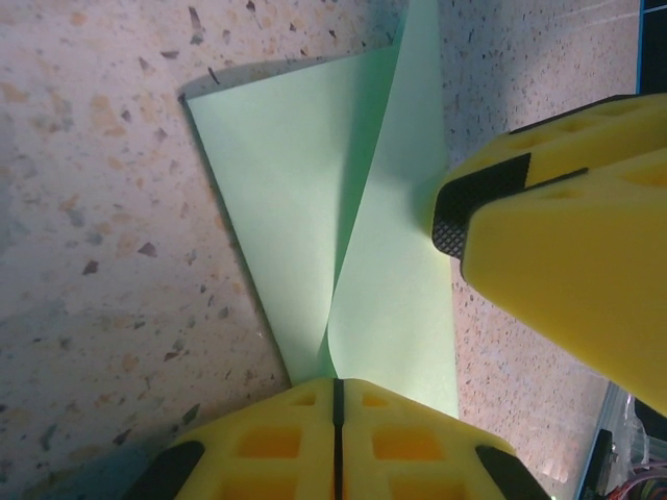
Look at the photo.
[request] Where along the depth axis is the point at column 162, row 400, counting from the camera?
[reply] approx. 7 cm
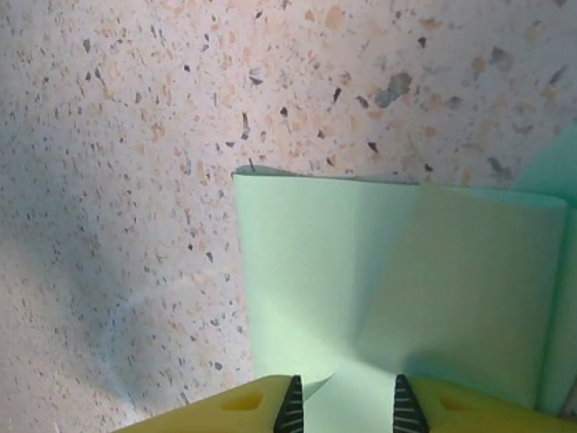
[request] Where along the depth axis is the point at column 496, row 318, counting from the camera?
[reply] approx. 7 cm
